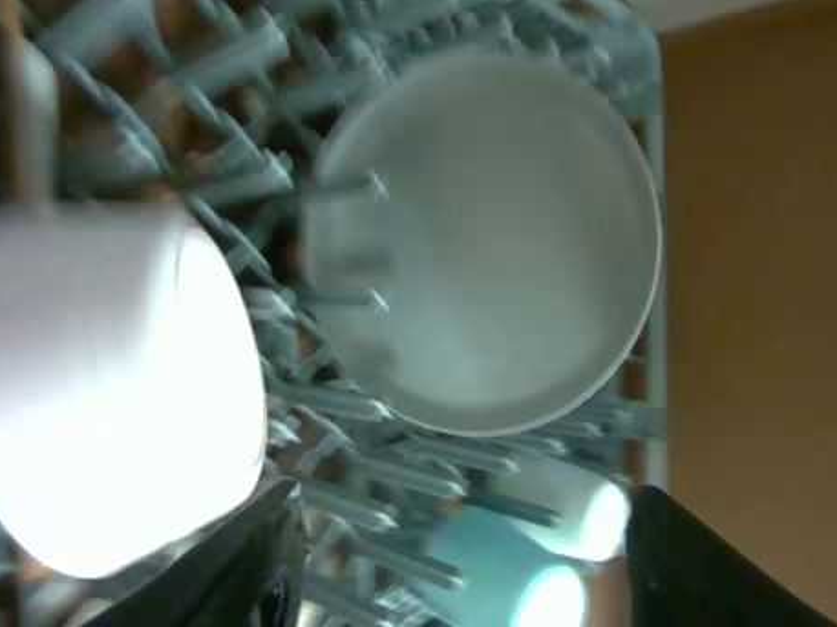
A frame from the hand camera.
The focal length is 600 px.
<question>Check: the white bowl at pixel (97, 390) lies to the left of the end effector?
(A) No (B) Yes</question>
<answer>(B) Yes</answer>
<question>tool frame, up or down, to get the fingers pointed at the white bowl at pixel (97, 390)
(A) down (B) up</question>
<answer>(A) down</answer>
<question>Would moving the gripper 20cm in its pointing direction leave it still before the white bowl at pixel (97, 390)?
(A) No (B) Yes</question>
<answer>(A) No</answer>
